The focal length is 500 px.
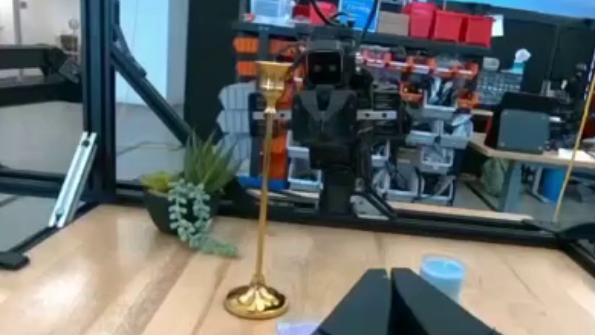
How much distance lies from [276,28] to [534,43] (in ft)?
10.687

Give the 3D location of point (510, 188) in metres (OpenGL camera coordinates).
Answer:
(1.187, -0.119, -2.657)

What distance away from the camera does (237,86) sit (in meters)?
2.733

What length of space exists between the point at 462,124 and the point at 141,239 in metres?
1.979

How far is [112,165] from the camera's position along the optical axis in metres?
0.771

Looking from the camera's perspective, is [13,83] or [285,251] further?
[13,83]

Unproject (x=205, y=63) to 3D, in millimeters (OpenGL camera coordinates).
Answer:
(-708, 806, -4000)

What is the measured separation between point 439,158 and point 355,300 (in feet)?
7.816

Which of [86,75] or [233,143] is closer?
[86,75]

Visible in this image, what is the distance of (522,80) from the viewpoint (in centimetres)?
479.1

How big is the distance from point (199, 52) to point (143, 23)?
28.79 inches

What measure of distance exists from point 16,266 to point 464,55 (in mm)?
2201

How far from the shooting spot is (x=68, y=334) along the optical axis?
1.426ft

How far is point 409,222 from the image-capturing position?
77.3cm

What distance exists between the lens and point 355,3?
2423mm

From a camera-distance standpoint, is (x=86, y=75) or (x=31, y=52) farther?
(x=31, y=52)

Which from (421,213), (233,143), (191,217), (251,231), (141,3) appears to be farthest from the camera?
(141,3)

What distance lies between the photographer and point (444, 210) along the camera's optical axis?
875 mm

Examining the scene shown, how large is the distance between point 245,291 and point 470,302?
0.858ft

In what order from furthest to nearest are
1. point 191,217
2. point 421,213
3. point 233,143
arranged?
point 233,143 → point 421,213 → point 191,217

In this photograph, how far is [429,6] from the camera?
230.7 cm

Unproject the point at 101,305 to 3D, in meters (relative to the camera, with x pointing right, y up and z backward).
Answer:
(-0.190, -0.135, -0.487)

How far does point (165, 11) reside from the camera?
172.74 inches
